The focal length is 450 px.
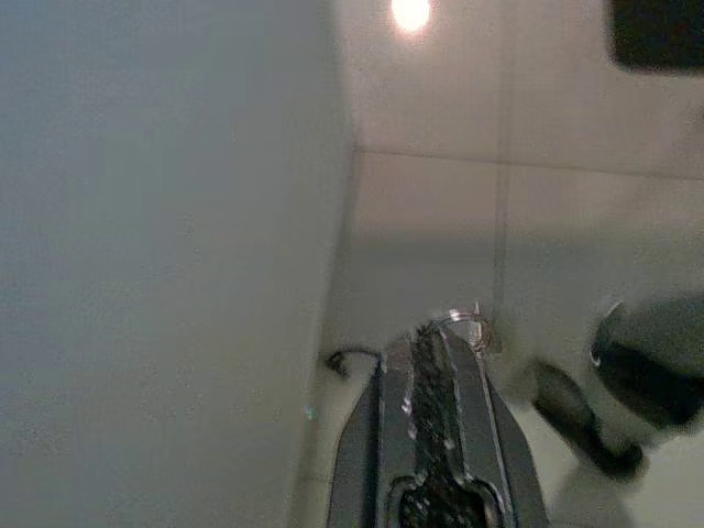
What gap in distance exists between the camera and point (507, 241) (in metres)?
0.771

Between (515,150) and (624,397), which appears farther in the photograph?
(515,150)

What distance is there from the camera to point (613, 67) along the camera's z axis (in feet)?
2.812

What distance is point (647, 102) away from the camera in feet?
2.763

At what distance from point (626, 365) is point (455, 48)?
2.303 ft

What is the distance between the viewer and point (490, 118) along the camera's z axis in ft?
2.792

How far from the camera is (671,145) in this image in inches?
32.55

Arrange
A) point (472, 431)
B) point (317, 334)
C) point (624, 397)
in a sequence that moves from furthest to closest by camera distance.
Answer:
point (317, 334) → point (624, 397) → point (472, 431)

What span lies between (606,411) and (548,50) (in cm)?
72.3

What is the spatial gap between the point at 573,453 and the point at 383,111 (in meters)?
0.670

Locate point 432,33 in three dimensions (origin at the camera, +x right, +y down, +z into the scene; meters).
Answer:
(0.158, -0.468, 0.894)

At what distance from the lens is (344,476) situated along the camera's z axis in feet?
0.235

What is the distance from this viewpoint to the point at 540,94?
0.857 meters

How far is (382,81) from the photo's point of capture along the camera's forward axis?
0.889 meters

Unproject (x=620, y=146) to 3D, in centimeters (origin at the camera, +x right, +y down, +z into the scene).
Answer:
(50.0, -22.3, 83.1)

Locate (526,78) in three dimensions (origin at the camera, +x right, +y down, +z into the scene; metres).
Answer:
(0.337, -0.366, 0.869)

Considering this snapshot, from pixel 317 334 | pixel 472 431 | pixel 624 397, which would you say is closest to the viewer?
pixel 472 431

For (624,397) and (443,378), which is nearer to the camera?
(443,378)

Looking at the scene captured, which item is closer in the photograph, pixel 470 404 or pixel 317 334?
pixel 470 404

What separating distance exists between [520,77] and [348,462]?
3.118 feet

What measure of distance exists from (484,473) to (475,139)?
0.845 meters

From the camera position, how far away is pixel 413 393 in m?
0.081

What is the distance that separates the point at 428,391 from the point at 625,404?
0.454 metres
